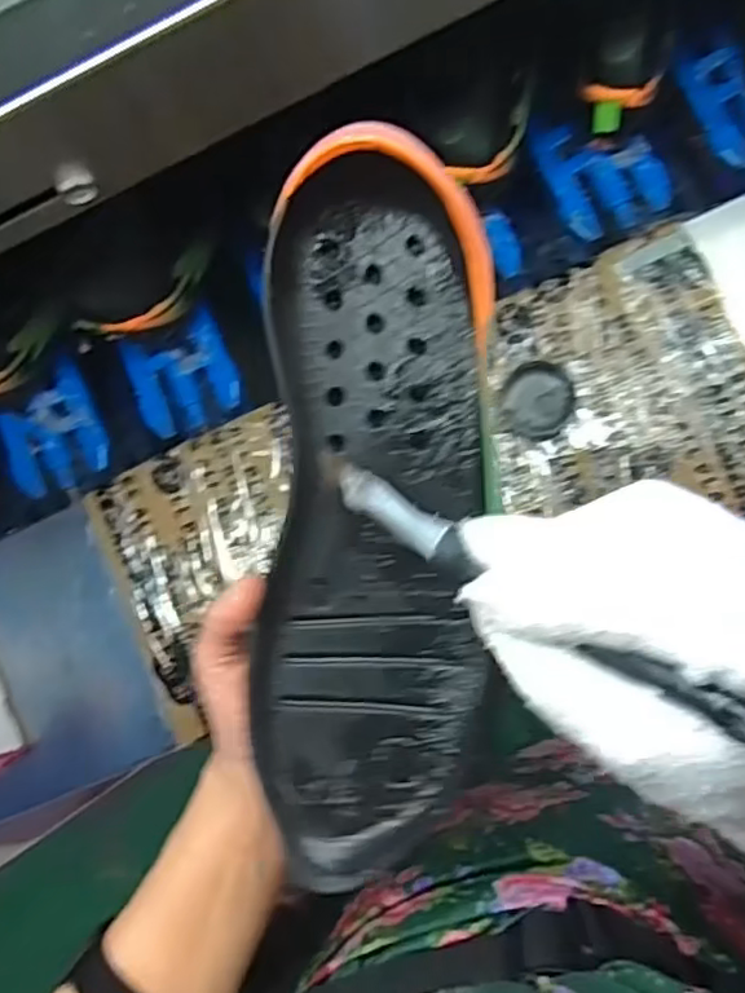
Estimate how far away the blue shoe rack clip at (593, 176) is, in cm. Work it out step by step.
Endpoints: (540, 178), (671, 179)
True size: about 11.6 cm
Size in pixels = sqrt((671 - 540)^2 + (179 - 178)^2) = 131 px
Focal length: about 760 px
Depth = focal length * true size / size in pixels = 760 * 11.6 / 131 = 67.3 cm
